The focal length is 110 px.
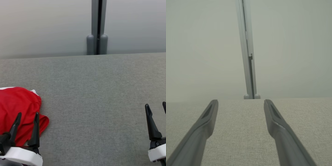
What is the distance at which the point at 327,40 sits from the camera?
0.621 metres

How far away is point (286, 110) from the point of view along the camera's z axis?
0.346 meters

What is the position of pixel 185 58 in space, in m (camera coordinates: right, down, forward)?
(-0.430, -0.169, 0.748)

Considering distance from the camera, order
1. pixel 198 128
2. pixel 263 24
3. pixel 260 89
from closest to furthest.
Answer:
pixel 198 128 → pixel 263 24 → pixel 260 89

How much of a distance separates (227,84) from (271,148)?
1.999 feet

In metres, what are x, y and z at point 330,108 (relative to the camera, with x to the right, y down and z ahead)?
(0.236, 0.075, 0.343)

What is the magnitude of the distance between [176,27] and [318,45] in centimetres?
82.6

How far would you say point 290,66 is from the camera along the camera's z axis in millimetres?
689

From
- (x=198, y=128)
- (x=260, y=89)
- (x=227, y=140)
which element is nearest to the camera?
(x=198, y=128)

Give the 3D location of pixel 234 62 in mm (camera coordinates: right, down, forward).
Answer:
(-90, -131, 722)

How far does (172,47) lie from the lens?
0.732 m

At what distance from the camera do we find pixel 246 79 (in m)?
0.754

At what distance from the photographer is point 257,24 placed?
63.9 cm

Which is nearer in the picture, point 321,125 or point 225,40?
point 321,125

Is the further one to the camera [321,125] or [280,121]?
[321,125]

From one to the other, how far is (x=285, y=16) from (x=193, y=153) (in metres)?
0.700

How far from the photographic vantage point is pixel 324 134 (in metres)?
0.242

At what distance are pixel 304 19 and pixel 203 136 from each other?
70.6 centimetres

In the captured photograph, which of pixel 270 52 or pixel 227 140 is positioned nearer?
pixel 227 140

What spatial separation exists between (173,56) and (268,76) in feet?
2.145

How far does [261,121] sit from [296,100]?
0.582 feet

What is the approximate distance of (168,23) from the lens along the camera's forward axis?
68.2 centimetres

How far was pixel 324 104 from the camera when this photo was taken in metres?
0.371
